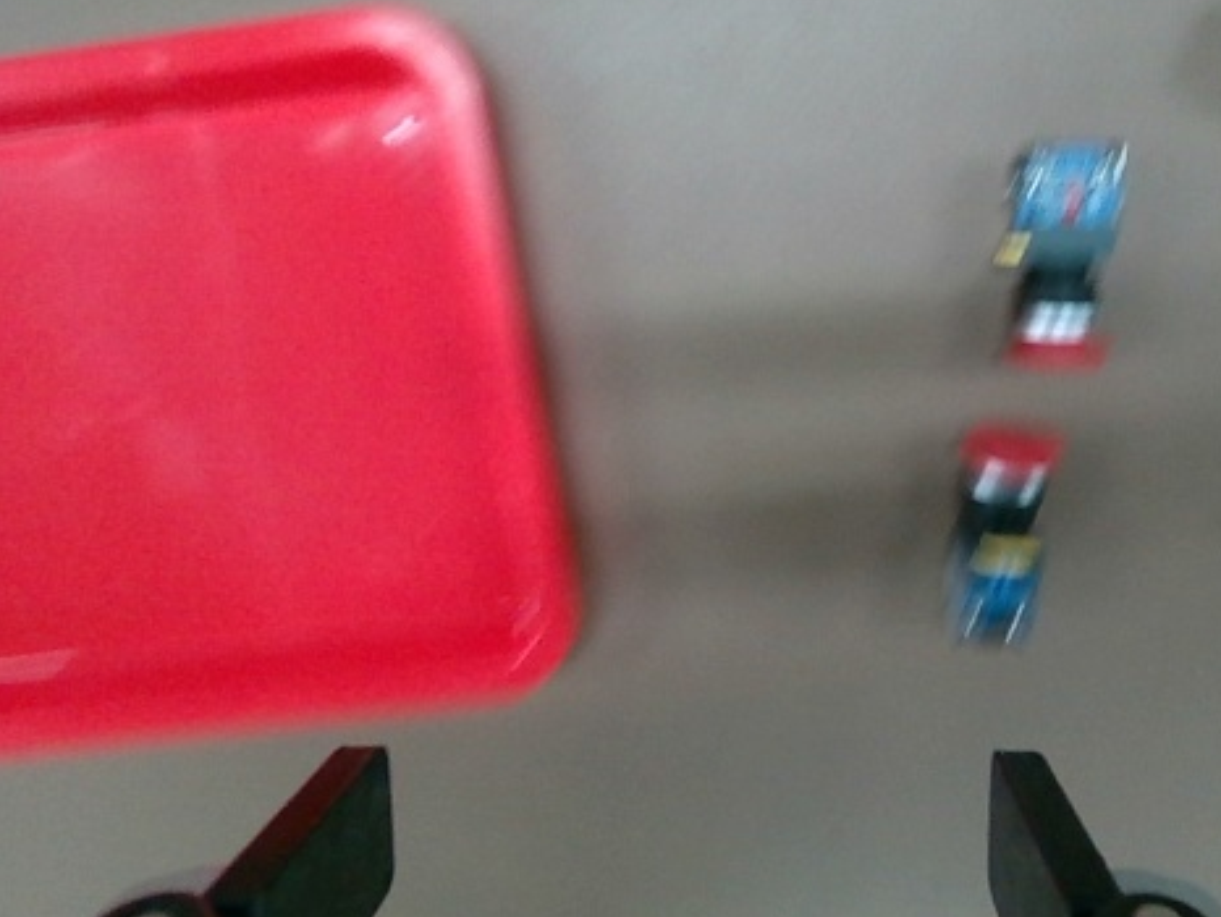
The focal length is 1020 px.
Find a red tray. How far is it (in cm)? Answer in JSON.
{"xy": [200, 378], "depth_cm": 40.1}
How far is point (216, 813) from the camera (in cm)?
45.9
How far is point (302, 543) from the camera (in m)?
0.419
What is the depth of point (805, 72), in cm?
37.6
